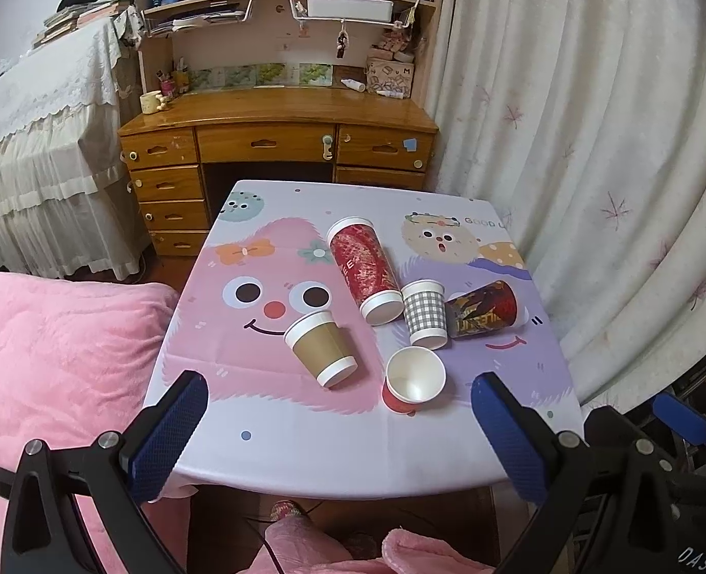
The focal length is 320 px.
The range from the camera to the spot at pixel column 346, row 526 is 90.5 cm.
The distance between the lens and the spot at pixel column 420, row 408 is 46.5 cm.
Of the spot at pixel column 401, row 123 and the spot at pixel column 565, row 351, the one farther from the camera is the spot at pixel column 401, row 123.
